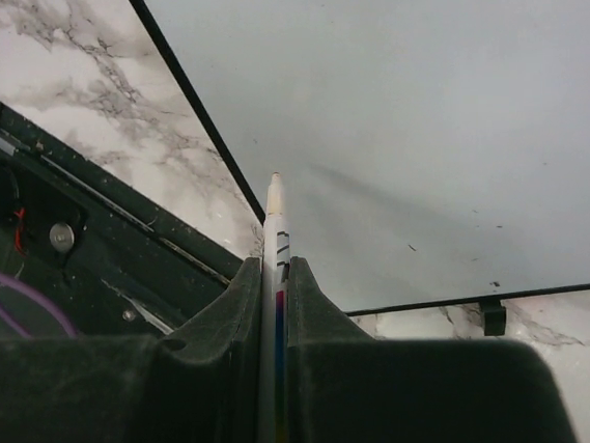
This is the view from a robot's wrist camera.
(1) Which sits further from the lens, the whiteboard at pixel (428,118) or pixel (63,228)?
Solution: pixel (63,228)
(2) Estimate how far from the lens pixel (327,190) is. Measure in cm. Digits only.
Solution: 21.6
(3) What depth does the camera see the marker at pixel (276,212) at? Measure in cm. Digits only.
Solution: 16.1
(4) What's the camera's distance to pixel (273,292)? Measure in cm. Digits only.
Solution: 12.5
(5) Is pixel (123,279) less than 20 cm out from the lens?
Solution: No.
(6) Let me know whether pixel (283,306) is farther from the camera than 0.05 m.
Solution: Yes.
